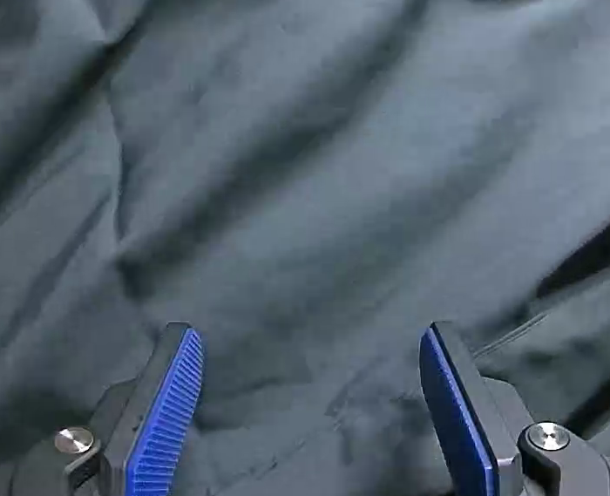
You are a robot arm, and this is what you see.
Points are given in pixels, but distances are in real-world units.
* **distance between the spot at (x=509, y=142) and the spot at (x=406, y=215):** 0.043 metres.
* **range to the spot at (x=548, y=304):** 0.139 metres.
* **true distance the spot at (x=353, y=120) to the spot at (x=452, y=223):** 0.044 metres.
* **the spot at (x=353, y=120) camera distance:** 0.160 metres.
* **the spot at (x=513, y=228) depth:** 0.147 metres.
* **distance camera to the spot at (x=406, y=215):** 0.151 metres.
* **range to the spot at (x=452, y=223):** 0.151 metres.
